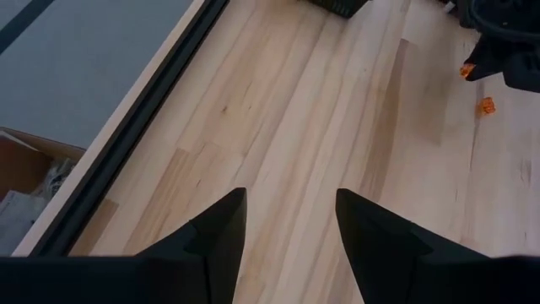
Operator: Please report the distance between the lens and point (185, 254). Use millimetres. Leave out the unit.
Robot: 57
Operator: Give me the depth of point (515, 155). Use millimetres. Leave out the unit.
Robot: 382
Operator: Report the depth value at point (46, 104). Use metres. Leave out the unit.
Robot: 0.411
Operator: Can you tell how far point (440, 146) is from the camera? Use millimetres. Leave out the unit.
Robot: 363
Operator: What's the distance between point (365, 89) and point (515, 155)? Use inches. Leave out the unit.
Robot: 9.2
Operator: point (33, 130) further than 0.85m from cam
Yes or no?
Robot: No.
